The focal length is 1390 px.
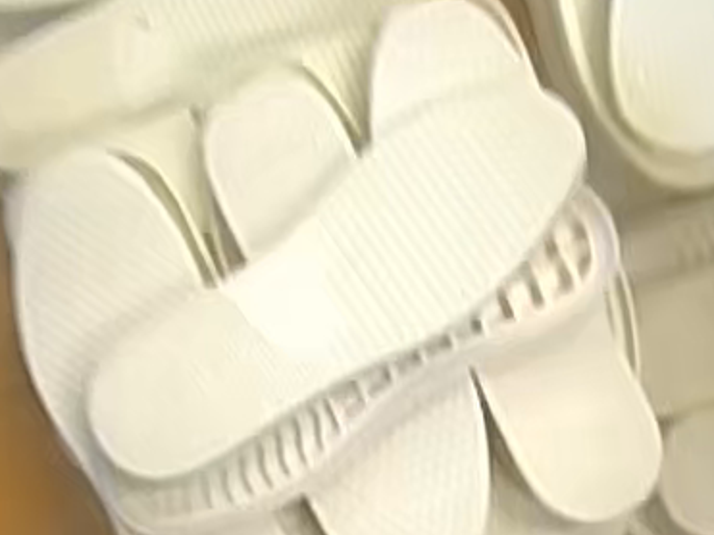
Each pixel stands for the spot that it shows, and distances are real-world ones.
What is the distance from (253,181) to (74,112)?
6.97 inches

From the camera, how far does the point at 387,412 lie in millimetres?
687

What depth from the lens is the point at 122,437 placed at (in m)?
0.663

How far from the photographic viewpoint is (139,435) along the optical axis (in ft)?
2.180

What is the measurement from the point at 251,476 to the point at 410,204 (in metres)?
0.156

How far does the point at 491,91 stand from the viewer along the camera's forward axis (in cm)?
70.5

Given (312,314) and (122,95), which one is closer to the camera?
(312,314)

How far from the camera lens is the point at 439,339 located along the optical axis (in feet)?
2.240

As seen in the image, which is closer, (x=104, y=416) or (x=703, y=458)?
(x=104, y=416)

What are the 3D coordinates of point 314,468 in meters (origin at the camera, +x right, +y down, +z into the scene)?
(-0.021, 0.099, 0.688)

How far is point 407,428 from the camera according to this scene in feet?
2.261

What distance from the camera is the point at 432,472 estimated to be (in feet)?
2.274

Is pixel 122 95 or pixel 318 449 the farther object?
pixel 122 95

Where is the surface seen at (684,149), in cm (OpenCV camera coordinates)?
(16.7, -6.1, 71.7)

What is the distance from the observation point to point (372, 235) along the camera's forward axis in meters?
0.696

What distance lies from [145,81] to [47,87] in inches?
2.32

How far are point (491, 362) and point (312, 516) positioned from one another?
0.400 feet

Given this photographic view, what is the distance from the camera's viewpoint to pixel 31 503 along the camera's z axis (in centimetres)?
87.0

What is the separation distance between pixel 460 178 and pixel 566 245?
62 mm

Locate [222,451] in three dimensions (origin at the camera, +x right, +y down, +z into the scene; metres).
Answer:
(-0.065, 0.089, 0.673)

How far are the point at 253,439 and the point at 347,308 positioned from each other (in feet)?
0.258
